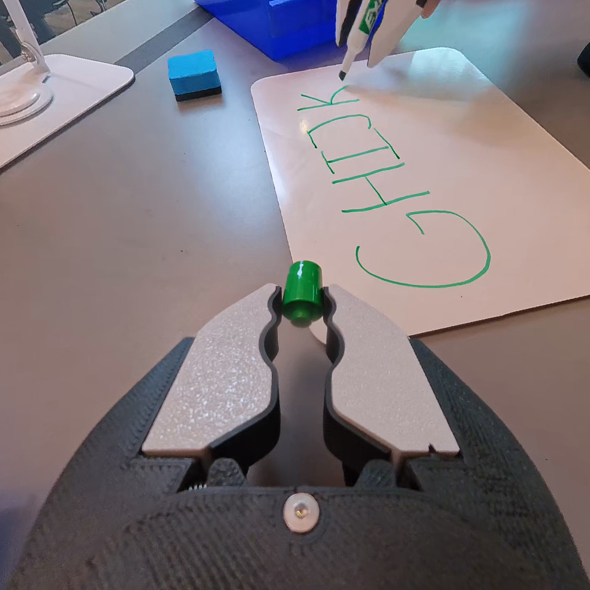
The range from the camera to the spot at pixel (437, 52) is 34 cm.
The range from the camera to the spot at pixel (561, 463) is 13 cm.
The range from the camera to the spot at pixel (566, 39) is 33 cm.
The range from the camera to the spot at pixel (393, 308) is 17 cm.
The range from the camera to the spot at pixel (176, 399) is 7 cm.
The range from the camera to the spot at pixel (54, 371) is 17 cm.
